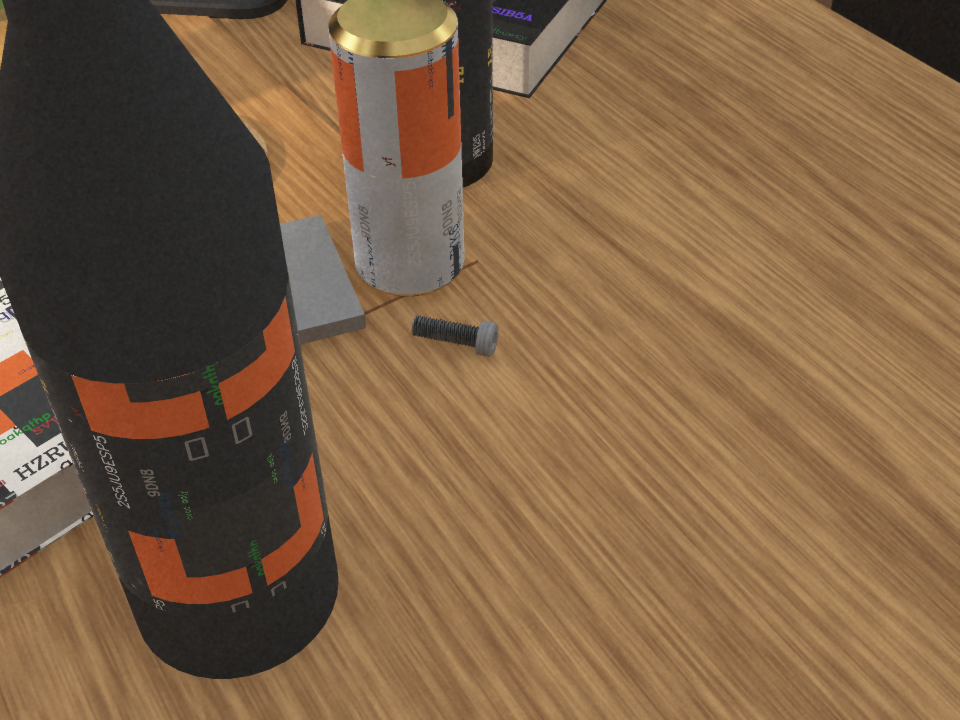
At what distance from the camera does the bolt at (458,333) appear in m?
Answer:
approximately 0.525m
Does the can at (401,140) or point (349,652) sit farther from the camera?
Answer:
the can at (401,140)
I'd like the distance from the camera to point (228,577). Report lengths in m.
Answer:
approximately 0.375m
